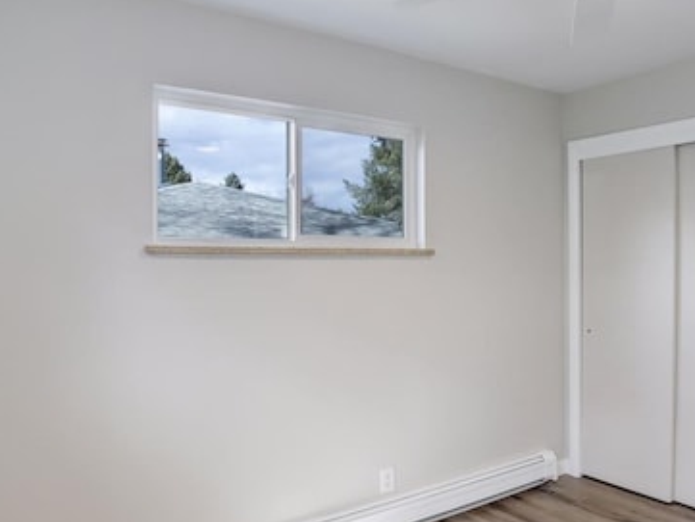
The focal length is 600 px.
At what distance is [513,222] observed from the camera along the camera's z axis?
11.5 feet

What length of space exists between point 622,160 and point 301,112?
6.33 ft

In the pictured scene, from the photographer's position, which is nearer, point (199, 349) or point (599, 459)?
point (199, 349)

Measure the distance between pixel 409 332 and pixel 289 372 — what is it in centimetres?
69

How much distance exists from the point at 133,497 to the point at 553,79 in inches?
120

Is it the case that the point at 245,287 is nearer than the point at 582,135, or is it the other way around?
the point at 245,287

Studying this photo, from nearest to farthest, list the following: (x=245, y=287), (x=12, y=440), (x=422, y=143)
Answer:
(x=12, y=440), (x=245, y=287), (x=422, y=143)

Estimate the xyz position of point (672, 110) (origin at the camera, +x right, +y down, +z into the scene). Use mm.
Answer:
(1797, -829, 3114)

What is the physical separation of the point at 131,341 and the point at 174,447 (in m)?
0.46

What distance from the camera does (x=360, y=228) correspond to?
3.07 meters

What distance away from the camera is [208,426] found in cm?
257

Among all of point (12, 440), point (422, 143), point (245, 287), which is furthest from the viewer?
point (422, 143)

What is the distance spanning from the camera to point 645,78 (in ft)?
10.7

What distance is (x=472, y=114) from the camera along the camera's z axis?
11.0 ft

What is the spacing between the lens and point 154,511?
2.45 m

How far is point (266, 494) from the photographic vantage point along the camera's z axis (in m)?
2.69

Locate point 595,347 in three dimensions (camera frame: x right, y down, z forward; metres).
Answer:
(1.55, 0.54, 3.55)

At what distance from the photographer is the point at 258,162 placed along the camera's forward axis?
2.81 metres

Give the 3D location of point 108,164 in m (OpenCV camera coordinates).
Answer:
(-0.89, -0.37, 2.42)

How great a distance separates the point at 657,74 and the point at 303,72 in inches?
77.7

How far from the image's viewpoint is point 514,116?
11.6 feet

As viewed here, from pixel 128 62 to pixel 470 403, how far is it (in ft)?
7.79
